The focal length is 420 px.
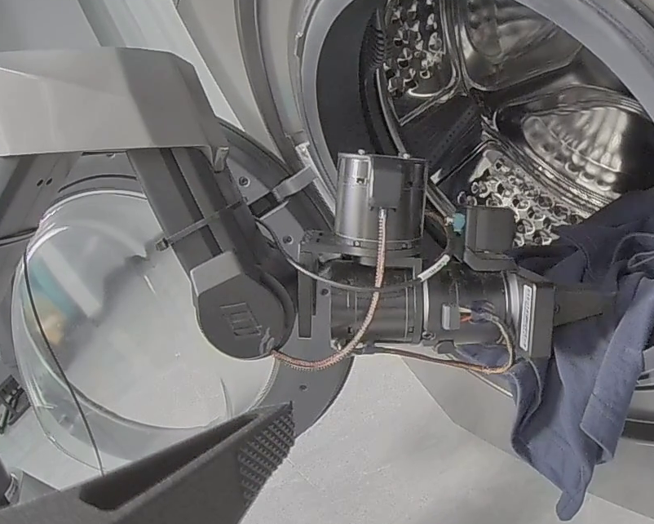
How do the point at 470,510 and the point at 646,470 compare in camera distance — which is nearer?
the point at 646,470

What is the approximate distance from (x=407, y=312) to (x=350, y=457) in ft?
2.057

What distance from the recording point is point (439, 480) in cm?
63.3

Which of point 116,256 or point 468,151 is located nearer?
point 116,256

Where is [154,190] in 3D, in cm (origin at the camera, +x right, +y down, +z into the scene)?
(-10.5, -4.0, 26.0)

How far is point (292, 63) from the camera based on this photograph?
30.9cm

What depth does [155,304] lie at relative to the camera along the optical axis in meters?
0.456

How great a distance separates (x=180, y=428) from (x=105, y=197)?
0.294m

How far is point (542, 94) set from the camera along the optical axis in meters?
0.463

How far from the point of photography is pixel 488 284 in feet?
0.847

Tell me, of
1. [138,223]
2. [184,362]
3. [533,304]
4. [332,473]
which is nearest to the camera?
[533,304]

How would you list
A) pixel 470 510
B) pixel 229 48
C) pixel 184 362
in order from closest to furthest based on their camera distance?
pixel 229 48
pixel 184 362
pixel 470 510

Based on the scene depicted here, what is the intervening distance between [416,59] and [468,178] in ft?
0.602

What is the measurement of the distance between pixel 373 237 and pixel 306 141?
175 mm

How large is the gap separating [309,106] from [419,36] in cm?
28.2

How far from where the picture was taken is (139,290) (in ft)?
1.477

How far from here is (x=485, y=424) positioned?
1.798 ft

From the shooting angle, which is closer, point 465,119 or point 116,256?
point 116,256

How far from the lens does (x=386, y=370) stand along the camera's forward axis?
0.915 m

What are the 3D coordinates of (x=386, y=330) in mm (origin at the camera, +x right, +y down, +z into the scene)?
(35, 42, 261)

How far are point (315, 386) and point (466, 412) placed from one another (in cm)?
22.9

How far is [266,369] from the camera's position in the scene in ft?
1.595

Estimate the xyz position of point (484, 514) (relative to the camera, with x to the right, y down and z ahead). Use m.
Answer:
(0.196, 0.369, 0.541)
